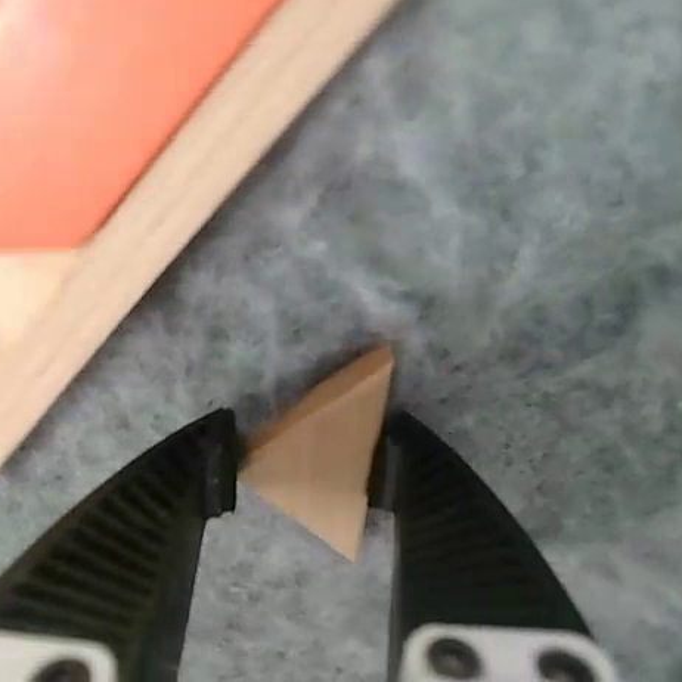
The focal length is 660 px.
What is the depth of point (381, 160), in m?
0.094
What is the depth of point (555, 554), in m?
0.132
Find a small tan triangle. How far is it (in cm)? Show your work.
Pixel: (328, 408)
Opposite edges: (256, 431), (372, 453)
Apparent size = sqrt((372 - 256)**2 + (453 - 431)**2) = 118 px
Physical size ~ 2.1 cm
Distance from the camera = focal length * physical size / apparent size = 660 * 2.1 / 118 = 11.7 cm
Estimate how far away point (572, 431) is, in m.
0.116
